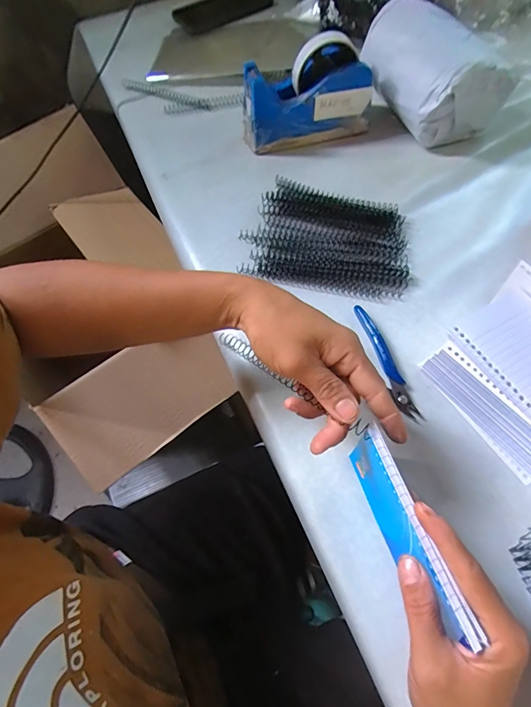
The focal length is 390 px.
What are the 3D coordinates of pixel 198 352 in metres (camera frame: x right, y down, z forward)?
(-0.094, -0.001, 0.555)

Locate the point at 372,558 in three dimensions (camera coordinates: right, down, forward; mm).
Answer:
(81, 155, 297)

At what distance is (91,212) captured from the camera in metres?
0.632

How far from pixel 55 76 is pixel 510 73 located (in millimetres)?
875

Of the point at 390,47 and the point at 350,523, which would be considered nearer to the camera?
the point at 350,523

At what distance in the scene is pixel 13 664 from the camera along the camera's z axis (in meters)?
0.193

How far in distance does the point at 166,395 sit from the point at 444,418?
354 millimetres

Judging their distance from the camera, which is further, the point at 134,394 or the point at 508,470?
the point at 134,394

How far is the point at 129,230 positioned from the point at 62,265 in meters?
0.417

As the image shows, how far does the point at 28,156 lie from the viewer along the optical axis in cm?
63.2

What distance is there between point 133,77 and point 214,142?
0.197m

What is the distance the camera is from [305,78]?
48.5 cm

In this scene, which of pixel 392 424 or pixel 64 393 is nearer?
pixel 392 424

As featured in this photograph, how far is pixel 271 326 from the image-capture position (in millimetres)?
267

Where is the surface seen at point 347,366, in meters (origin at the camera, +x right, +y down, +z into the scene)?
(0.056, 0.009, 0.269)

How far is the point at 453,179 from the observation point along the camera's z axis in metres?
0.506

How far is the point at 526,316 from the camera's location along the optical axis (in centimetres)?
32.5

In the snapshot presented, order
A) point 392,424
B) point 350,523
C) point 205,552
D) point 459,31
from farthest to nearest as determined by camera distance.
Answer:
point 459,31, point 205,552, point 350,523, point 392,424

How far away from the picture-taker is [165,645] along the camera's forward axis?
28.7 cm

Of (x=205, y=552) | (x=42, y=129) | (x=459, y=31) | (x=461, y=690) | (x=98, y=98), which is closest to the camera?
(x=461, y=690)

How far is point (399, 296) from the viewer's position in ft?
1.343

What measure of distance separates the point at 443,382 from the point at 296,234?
8.99 inches

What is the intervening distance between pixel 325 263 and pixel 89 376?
0.339 meters
